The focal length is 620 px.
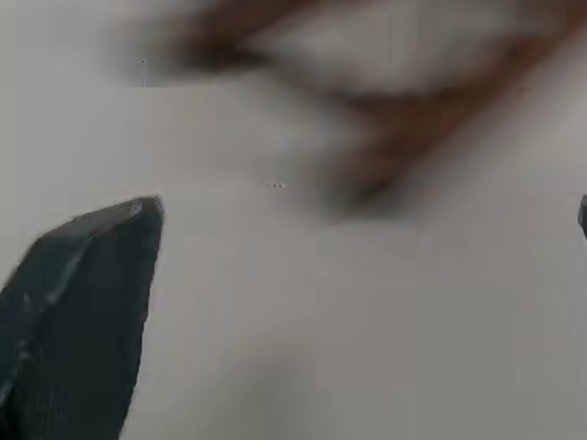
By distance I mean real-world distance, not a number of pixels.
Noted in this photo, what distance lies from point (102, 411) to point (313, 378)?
62 millimetres

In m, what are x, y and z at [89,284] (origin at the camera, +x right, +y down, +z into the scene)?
(-0.024, 0.008, 0.075)

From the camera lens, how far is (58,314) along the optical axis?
2.65 inches

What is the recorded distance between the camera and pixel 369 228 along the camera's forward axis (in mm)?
188

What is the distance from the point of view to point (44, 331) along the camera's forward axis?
0.065 metres

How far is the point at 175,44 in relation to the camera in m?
0.238

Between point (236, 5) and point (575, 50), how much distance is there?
139mm

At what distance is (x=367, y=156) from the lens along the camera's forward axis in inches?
7.28

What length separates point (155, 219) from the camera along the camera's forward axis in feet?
0.333

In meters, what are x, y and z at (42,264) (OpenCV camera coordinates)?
(-0.029, 0.005, 0.073)

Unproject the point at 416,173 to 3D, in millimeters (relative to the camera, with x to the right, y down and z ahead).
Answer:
(38, -14, 189)

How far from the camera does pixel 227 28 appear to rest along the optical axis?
23.2cm

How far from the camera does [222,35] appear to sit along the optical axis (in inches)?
9.10

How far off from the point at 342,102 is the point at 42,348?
0.179 metres

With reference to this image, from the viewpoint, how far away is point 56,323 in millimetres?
67
